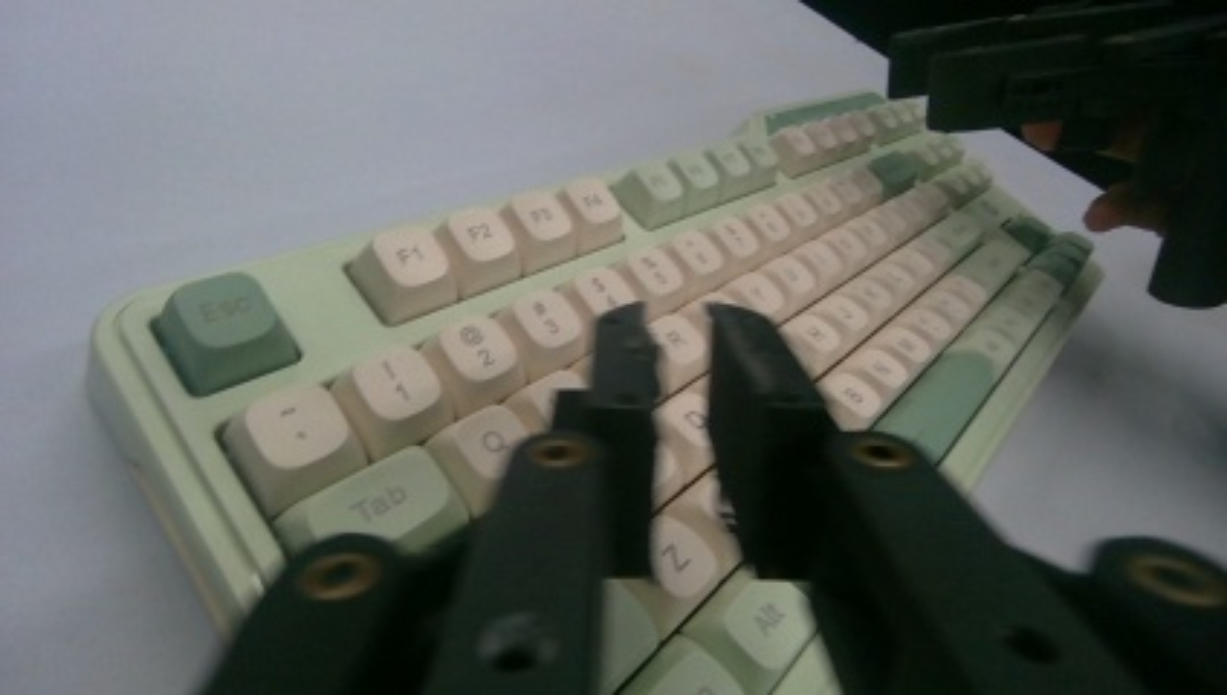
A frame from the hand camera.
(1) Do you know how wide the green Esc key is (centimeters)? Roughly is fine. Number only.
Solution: 2
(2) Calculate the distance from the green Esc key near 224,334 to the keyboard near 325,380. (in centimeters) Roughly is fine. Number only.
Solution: 2
